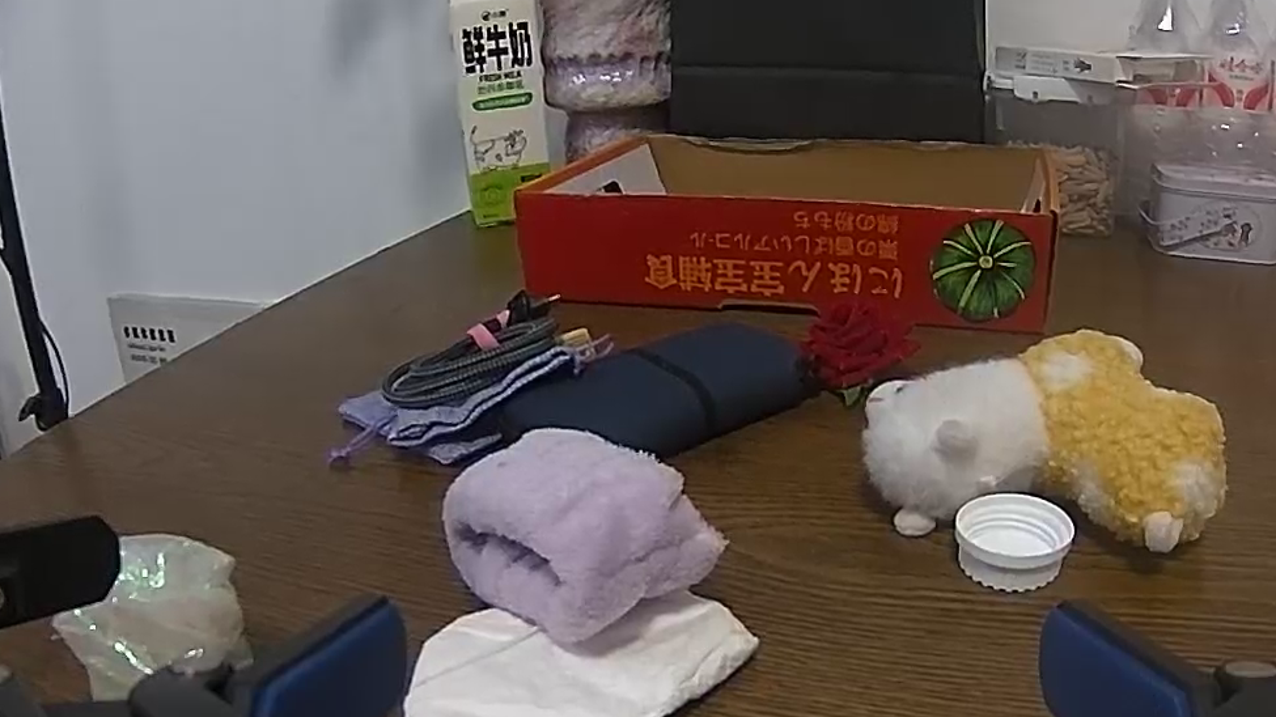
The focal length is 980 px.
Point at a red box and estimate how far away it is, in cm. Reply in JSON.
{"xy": [945, 233], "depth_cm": 52.3}
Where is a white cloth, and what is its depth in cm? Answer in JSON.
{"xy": [501, 712], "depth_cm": 24.8}
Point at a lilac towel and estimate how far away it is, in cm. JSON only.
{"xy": [567, 529], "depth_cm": 26.2}
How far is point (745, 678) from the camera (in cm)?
28.1
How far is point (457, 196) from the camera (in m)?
1.021
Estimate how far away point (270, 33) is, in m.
1.016
